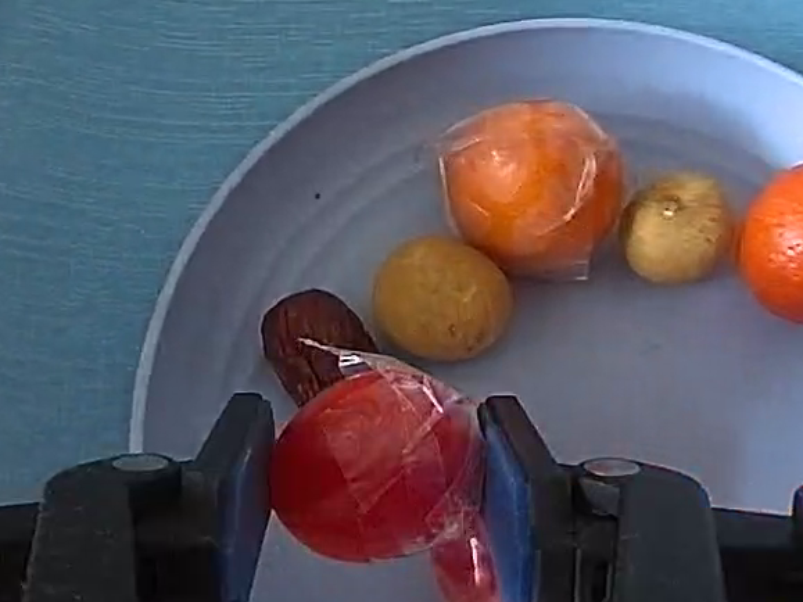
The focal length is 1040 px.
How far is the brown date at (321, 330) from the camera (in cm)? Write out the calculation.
True size ~ 2.0 cm
Edges: (270, 368), (351, 309)
Apparent size = sqrt((351 - 270)**2 + (368 - 309)**2) = 100 px
Depth = focal length * true size / apparent size = 1040 * 2.0 / 100 = 20.8 cm
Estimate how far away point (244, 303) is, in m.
0.209
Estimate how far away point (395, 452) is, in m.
0.134
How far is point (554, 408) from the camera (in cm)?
21.3
